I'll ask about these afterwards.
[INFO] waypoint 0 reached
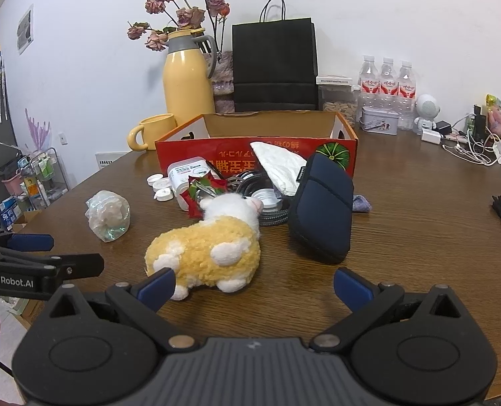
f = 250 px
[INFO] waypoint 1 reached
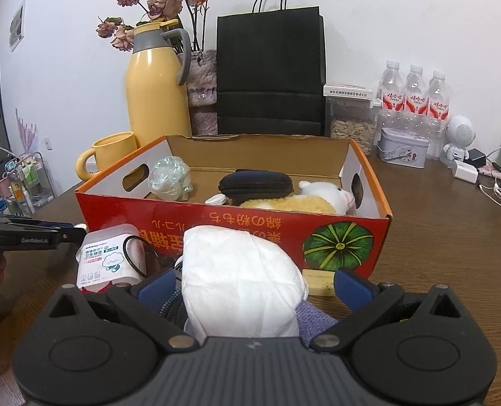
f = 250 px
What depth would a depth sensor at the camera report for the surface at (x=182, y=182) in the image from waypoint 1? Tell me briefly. Roughly 32.9 centimeters from the viewpoint.
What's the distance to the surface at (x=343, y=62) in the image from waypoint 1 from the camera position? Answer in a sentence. The depth is 51.3 centimeters.
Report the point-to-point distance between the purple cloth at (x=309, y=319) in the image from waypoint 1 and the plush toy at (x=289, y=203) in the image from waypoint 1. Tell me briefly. Straight line: 11.2 centimeters.
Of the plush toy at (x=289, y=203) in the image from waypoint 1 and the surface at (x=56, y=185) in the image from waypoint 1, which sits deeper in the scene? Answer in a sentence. The surface at (x=56, y=185) in the image from waypoint 1, it's more distant.
